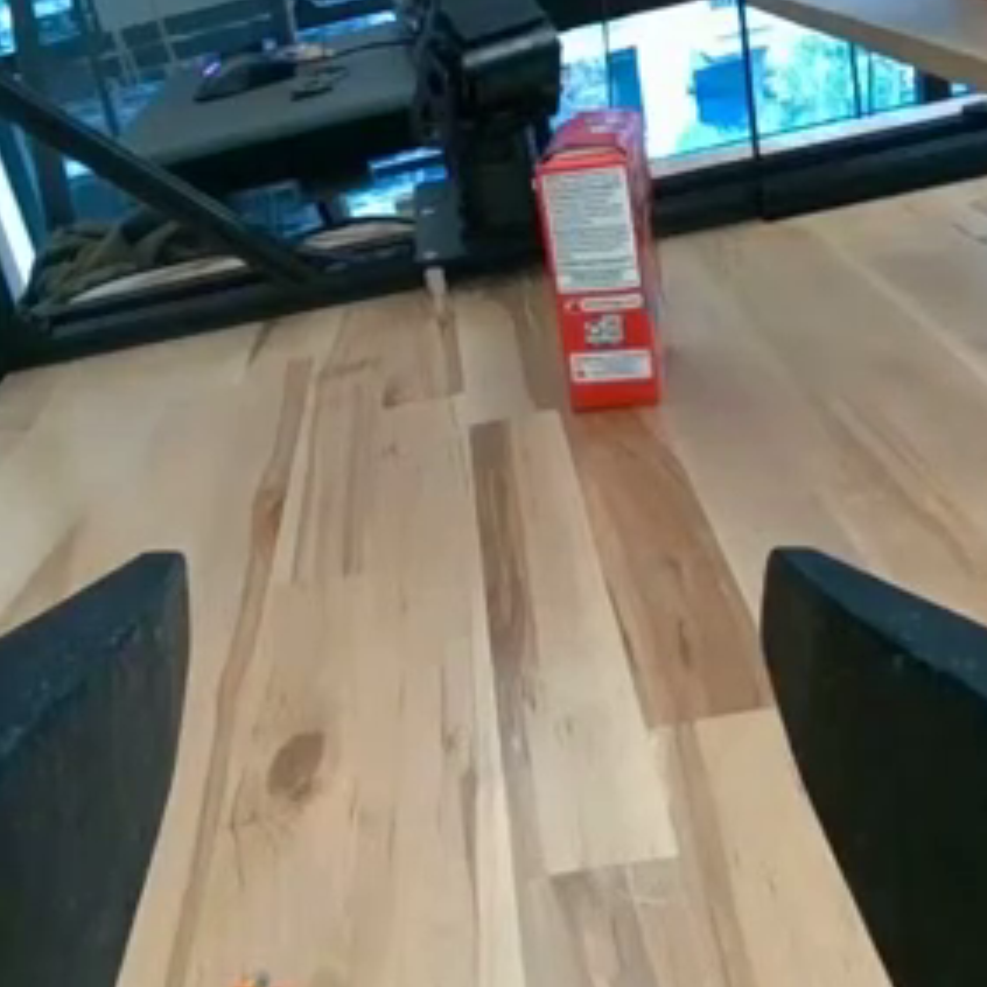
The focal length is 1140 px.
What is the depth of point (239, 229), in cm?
75.3
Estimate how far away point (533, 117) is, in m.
0.716
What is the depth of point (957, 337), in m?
0.527
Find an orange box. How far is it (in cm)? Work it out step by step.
Location: (596, 236)
Opposite edges: (550, 264), (651, 254)
Size in pixels = sqrt((651 - 550)**2 + (264 - 254)**2) = 101 px
Actual size ~ 4.4 cm
Depth = focal length * actual size / size in pixels = 1140 * 4.4 / 101 = 49.7 cm
